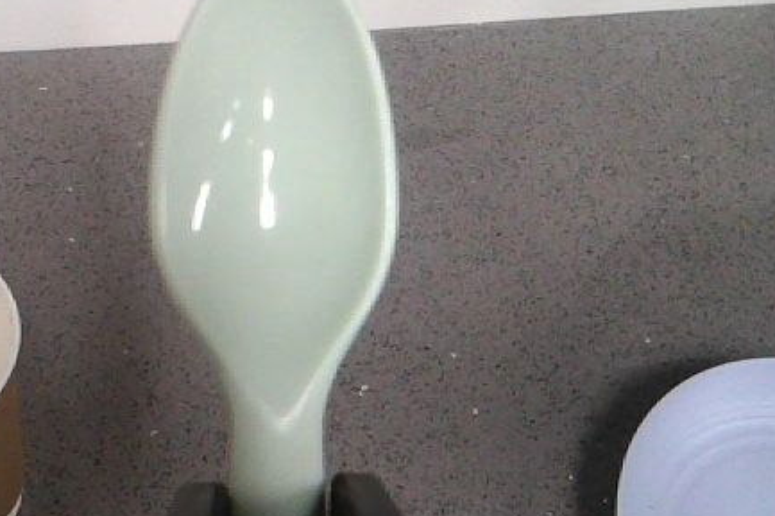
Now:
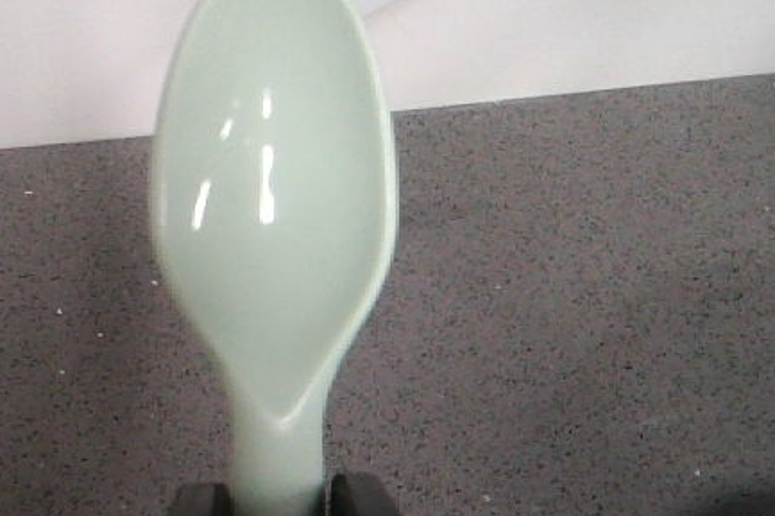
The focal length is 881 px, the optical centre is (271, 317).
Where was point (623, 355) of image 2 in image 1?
[585, 241]
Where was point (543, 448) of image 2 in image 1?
[507, 316]
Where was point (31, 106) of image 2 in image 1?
[46, 13]
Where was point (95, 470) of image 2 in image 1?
[100, 320]
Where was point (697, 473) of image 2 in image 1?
[647, 341]
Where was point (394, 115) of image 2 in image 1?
[382, 32]
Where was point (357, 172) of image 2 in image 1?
moved
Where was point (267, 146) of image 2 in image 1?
moved
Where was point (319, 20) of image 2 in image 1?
moved
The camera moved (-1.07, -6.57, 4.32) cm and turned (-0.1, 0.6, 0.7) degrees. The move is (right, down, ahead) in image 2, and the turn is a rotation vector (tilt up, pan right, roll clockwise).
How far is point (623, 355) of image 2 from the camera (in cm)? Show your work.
Same point in image 1: (585, 241)
Lens distortion: small
Without the rotation = (585, 241) rotated by (0.1, -0.6, -0.7) degrees = (574, 236)
Shift in y = 236 − 355 = -119 px
Pixels from centre = 236 − 317 = -81 px
Depth = (focal length × move down − pixels from centre × move ahead) / shift = (881 × (-6.57) − (-81) × 4.32) / (-119) = (-5788.17 − (-349.92)) / (-119) = -5438.25 / (-119) = 45.7 cm
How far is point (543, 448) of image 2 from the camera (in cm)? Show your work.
Same point in image 1: (507, 316)
Lens distortion: small
Without the rotation = (507, 316) rotated by (0.1, -0.6, -0.7) degrees = (497, 312)
Shift in y = 312 − 448 = -136 px
Pixels from centre = 312 − 317 = -5 px
Depth = (focal length × move down − pixels from centre × move ahead) / shift = (881 × (-6.57) − (-5) × 4.32) / (-136) = (-5788.17 − (-21.6)) / (-136) = -5766.57 / (-136) = 42.4 cm
